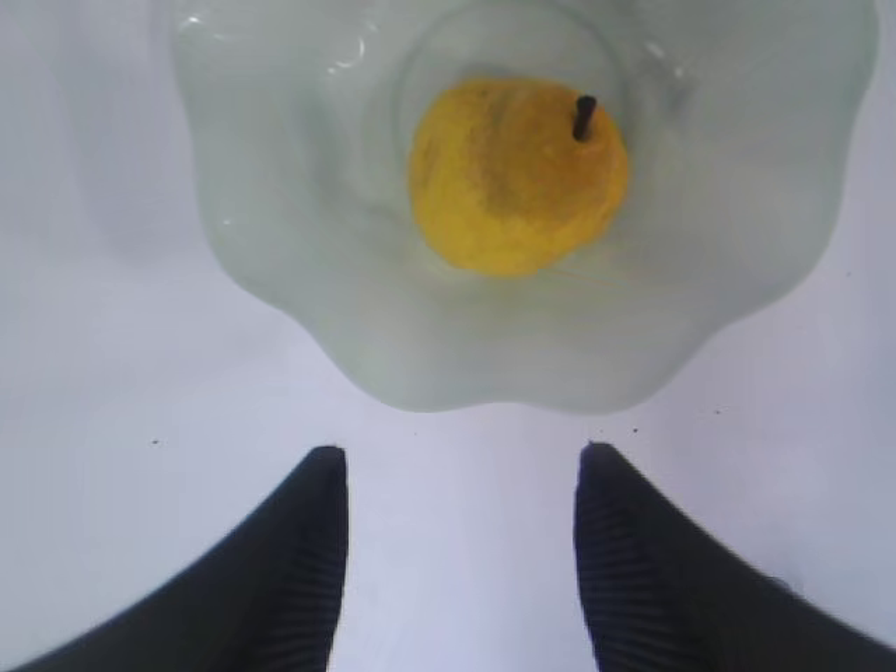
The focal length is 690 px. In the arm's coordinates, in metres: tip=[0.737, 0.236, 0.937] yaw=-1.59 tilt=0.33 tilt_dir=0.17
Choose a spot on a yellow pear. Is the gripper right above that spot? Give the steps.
Yellow pear: at (518, 181)
Going straight down, the gripper lands at: (478, 394)
Error right in the image ≈ 0.012 m
Error up in the image ≈ 0.065 m
Image right, in the arm's axes = (cos(yaw), sin(yaw)) = (cos(-1.59), sin(-1.59)) = (-0.019, -1.000)
Image up, in the arm's axes = (-sin(yaw), cos(yaw)) = (1.000, -0.019)
Move = error right * image right + error up * image up = 0.012 * (-0.019, -1.000) + 0.065 * (1.000, -0.019) = (0.065, -0.013) m
Target = tip + move = (0.737, 0.236) + (0.065, -0.013) = (0.802, 0.223) m
Length of the move = sqrt(0.065^2 + (-0.013)^2) = 0.066 m
Lined up (within 0.02 m)? 0.066 >= 0.02, so no
